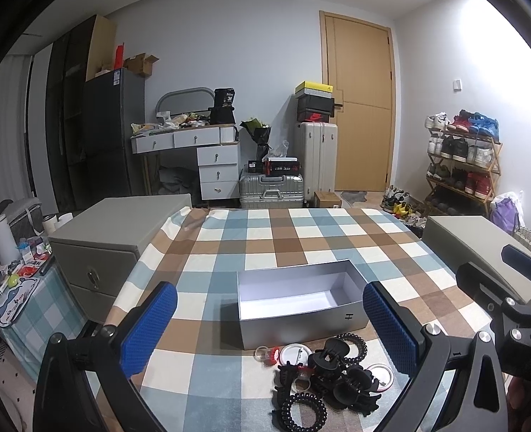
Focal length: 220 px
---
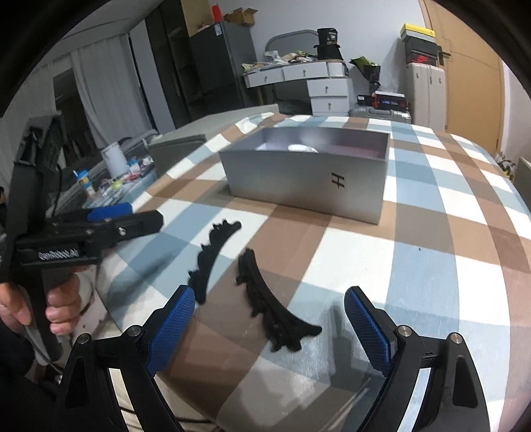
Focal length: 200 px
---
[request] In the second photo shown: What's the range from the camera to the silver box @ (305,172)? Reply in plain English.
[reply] Its depth is about 0.18m.
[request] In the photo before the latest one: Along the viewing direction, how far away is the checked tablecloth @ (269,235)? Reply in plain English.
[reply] Its depth is about 0.55m.
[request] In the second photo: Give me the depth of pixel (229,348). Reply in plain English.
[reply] Pixel (229,348) sits about 0.12m away.
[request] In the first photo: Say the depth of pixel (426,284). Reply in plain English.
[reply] I'd estimate 0.34m.
